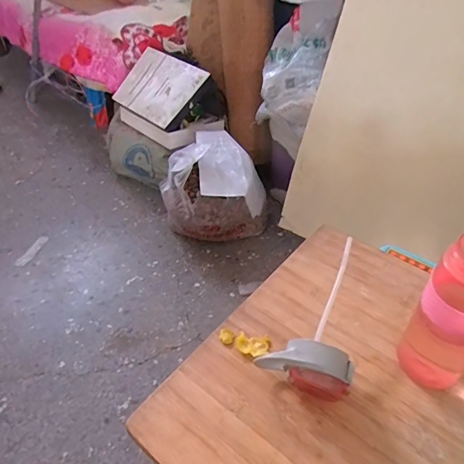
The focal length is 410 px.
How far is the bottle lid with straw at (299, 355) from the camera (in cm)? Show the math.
Edge pixels: (352, 238), (255, 365)
Actual size ≈ 19.8 cm
Size in the image = sqrt((352 - 255)^2 + (365 - 238)^2) = 160 px
Depth = focal length * actual size / size in the image = 410 * 19.8 / 160 = 50.7 cm
